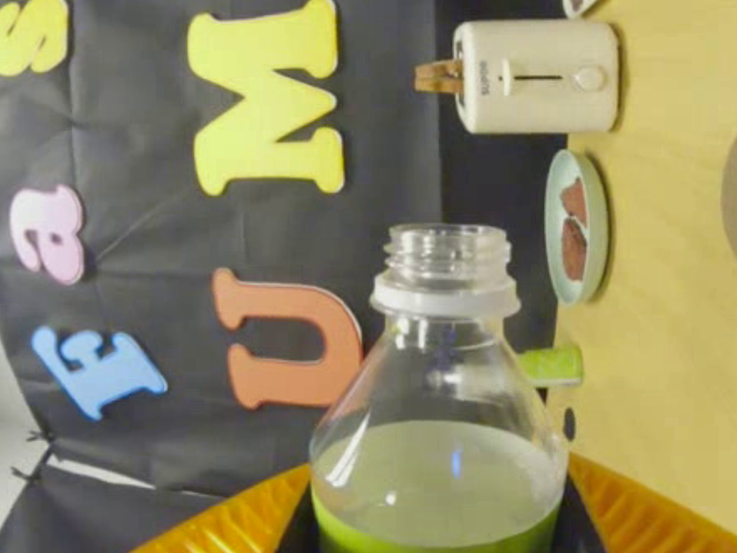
Q: Which object lies further away from the lens, the cream toaster seen at [533, 76] or the point at [543, 500]?
A: The cream toaster seen at [533, 76]
Q: How far is the point at [86, 426] from me, looking through this camera?
A: 48.6 inches
Q: For this image, determine the depth of the point at [714, 146].
A: 12.3 inches
Q: From where this photo was taken, how far away is the point at [208, 356]?
A: 41.5 inches
Q: Is the distance from the camera to the point at [454, 433] smaller than the distance from the camera to the point at [282, 248]?
A: Yes
Q: Compute the depth of the point at [416, 211] in camera coordinates.
A: 34.0 inches
Q: The cream toaster seen at [533, 76] and the point at [282, 248]: distance?
A: 22.8 inches
